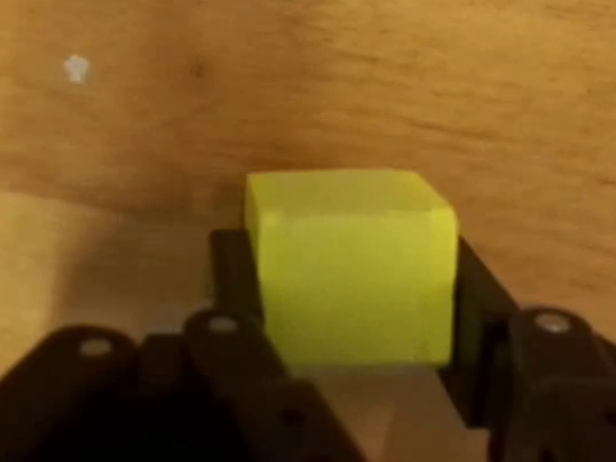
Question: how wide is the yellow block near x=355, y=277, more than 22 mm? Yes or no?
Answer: yes

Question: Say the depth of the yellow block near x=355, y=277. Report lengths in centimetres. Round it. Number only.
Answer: 15

